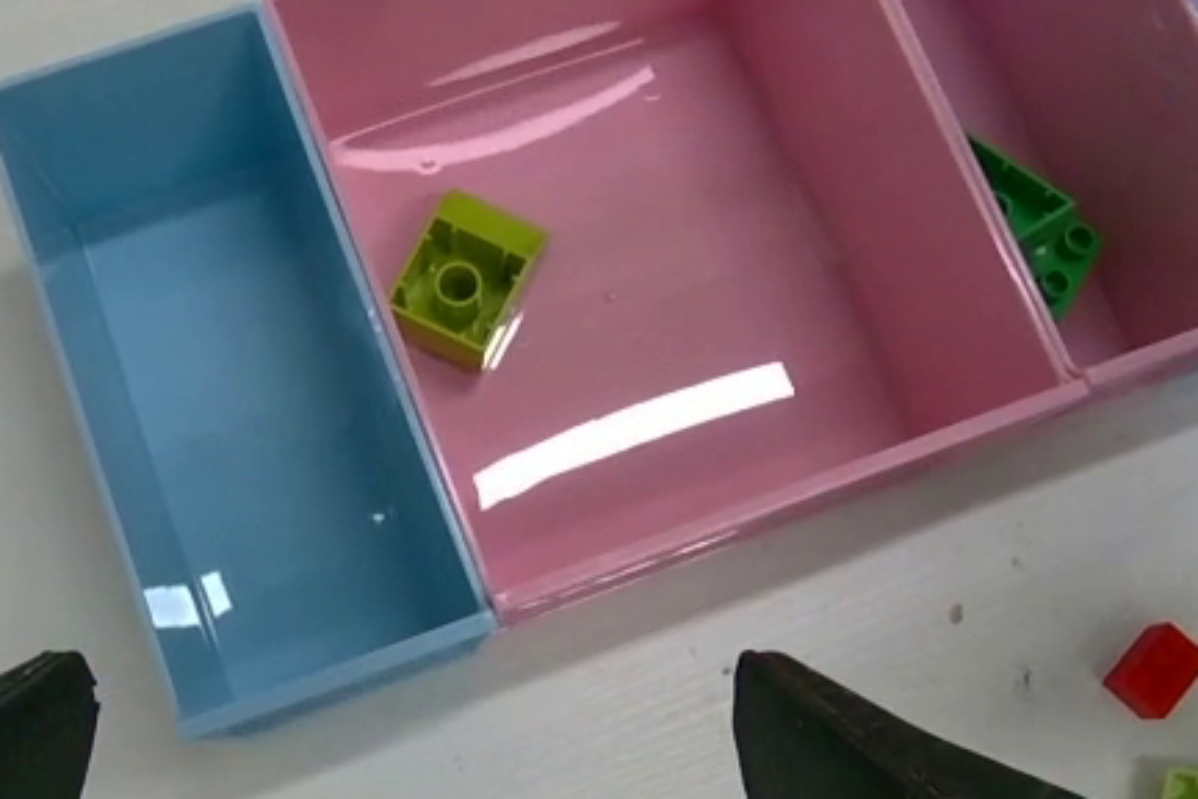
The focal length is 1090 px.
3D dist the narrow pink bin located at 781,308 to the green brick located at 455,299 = 0.100 metres
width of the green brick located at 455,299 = 0.033 metres
